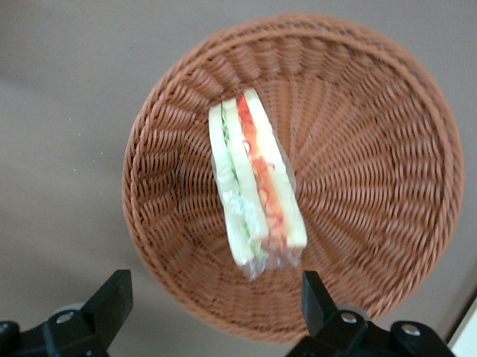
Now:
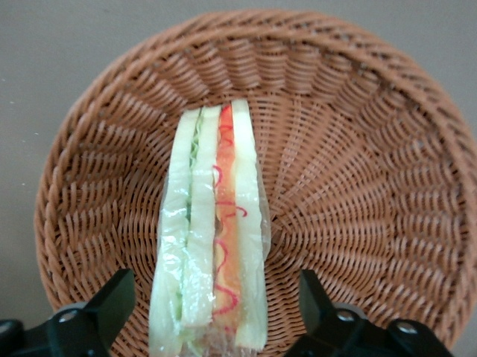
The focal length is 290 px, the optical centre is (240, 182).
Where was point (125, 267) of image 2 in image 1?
[190, 237]
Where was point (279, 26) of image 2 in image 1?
[267, 30]
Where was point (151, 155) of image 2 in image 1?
[191, 148]
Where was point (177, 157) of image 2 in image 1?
[215, 141]
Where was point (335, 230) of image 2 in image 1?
[344, 172]
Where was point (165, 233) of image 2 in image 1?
[224, 190]
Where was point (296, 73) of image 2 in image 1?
[287, 60]
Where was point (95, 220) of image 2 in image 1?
[162, 205]
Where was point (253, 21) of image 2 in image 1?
[247, 31]
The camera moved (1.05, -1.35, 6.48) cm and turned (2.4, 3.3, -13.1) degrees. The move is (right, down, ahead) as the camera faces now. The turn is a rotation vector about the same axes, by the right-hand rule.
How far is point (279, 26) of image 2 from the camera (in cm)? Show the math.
In image 1: (267, 30)
Lens distortion: small
Without the rotation = (267, 30) rotated by (-2.4, -3.3, 13.1) degrees = (281, 54)
Parallax in y = 54 − 26 = 28 px
Pixels from centre = 54 − 182 = -128 px
Depth = (focal length × move down − pixels from centre × move ahead) ÷ parallax = (290 × (-1.35) − (-128) × 6.48) ÷ 28 = (-391.5 − (-829.44)) ÷ 28 = 437.94 ÷ 28 = 15.6 cm
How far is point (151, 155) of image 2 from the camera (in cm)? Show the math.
In image 1: (191, 148)
Lens distortion: small
Without the rotation = (191, 148) rotated by (-2.4, -3.3, 13.1) degrees = (182, 148)
Parallax in x = 182 − 151 = 31 px
Pixels from centre = 182 − 240 = -58 px
Depth = (focal length × move right − pixels from centre × move ahead) ÷ parallax = (290 × 1.05 − (-58) × 6.48) ÷ 31 = (304.5 − (-375.84)) ÷ 31 = 680.34 ÷ 31 = 21.9 cm
